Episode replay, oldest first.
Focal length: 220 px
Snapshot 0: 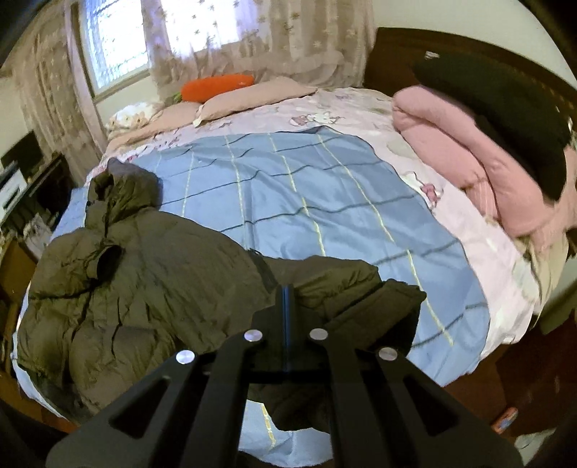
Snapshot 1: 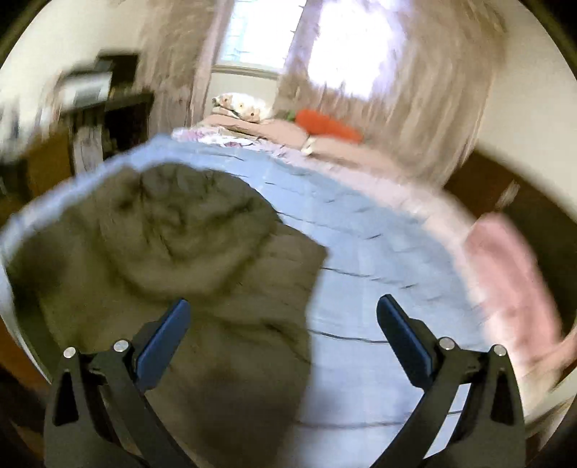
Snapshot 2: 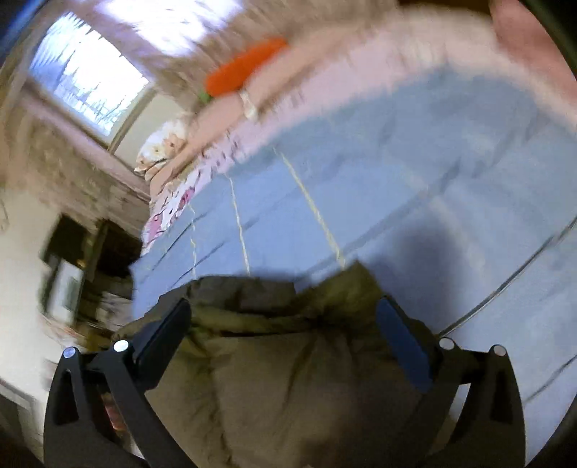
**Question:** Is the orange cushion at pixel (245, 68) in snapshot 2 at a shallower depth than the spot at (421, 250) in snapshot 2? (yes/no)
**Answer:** no

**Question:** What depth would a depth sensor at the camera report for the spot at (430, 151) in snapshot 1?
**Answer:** ~141.7 cm

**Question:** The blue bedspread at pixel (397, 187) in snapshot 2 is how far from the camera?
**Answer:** ~29.5 cm

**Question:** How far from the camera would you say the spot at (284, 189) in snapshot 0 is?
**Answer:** ~52.8 cm

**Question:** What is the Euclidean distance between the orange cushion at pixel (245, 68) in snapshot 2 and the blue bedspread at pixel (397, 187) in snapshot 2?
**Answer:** ~102.3 cm

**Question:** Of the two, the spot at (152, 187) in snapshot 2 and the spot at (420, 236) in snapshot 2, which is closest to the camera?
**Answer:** the spot at (420, 236) in snapshot 2

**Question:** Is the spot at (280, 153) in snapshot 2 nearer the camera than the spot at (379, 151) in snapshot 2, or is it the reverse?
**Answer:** the spot at (379, 151) in snapshot 2

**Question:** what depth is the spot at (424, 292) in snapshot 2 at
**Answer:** ~21.7 cm

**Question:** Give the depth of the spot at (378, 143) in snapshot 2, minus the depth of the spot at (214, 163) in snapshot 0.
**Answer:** -32.4 cm

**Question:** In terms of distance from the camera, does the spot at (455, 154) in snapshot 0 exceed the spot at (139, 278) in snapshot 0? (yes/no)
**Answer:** yes

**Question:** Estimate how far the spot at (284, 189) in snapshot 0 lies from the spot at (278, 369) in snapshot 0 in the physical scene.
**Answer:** ~48.6 cm

